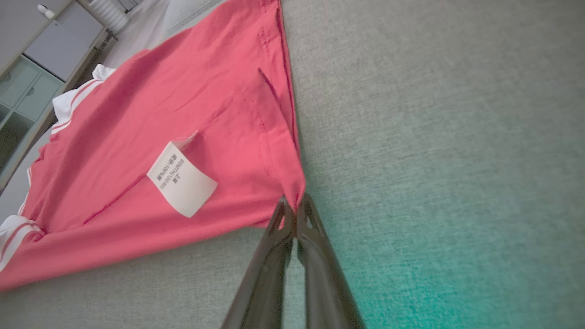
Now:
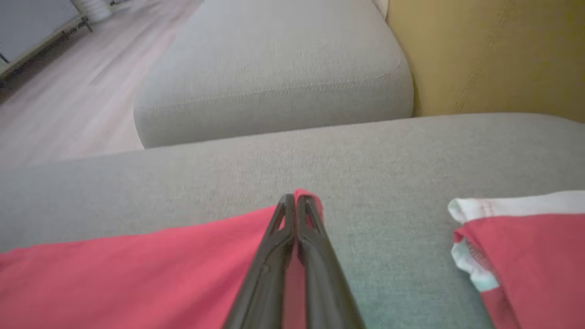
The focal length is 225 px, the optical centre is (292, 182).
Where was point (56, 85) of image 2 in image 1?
hidden
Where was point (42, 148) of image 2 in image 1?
hidden
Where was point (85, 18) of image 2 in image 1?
[109, 31]
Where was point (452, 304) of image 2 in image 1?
out of view
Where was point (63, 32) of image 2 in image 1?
[95, 48]
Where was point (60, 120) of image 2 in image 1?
hidden
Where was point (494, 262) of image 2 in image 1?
out of view
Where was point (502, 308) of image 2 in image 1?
out of view
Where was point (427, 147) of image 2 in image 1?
out of view
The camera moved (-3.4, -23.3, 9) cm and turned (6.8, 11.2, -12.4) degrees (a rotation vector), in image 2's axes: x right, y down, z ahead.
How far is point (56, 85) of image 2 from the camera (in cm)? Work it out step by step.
In image 1: hidden, so can't triangulate
Depth by eye ≈ 145.8 cm
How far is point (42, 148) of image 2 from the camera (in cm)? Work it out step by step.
In image 1: hidden, so can't triangulate
Depth by eye ≈ 101.6 cm
